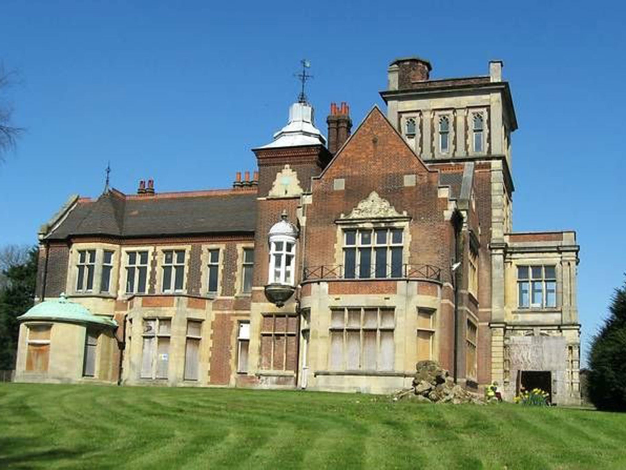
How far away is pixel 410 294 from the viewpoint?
1329 inches

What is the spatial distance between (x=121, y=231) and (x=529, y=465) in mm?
32301

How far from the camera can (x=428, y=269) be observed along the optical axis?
34969mm

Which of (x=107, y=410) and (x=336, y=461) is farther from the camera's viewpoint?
(x=107, y=410)

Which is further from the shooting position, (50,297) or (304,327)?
(50,297)

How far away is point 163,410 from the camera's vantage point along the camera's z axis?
22.3 meters

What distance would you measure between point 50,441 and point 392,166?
21683mm

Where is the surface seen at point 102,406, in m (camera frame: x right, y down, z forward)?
(-5.57, 4.52, 23.42)

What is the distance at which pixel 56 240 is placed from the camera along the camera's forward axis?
45.4 m

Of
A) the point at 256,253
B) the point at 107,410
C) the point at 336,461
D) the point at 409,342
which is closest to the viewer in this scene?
the point at 336,461

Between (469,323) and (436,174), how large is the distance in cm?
697

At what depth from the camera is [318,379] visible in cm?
3400

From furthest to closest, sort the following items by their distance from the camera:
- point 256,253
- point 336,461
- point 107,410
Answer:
point 256,253 → point 107,410 → point 336,461

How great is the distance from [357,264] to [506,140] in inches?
629

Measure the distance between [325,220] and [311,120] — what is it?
856 centimetres

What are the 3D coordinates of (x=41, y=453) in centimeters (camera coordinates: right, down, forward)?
(-510, 409, 1662)

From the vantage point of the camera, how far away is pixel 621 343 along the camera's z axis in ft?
78.5

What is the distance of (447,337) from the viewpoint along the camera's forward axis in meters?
34.3

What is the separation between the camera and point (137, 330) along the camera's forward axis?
41281mm

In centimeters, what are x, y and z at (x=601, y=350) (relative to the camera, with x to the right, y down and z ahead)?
(809, 323, 2489)

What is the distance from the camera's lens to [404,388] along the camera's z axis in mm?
32656

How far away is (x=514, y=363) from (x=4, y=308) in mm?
36032
